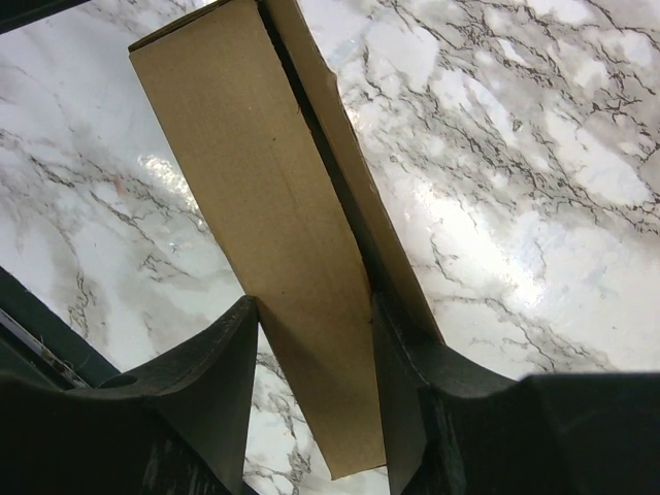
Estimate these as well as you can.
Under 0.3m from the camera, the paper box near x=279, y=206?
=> Yes.
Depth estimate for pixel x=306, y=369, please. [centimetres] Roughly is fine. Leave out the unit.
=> 15
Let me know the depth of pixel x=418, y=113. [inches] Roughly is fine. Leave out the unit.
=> 9
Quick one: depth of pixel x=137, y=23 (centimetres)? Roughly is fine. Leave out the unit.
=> 22
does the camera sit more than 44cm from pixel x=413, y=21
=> No.
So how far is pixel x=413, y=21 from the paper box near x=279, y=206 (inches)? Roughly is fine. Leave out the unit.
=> 6
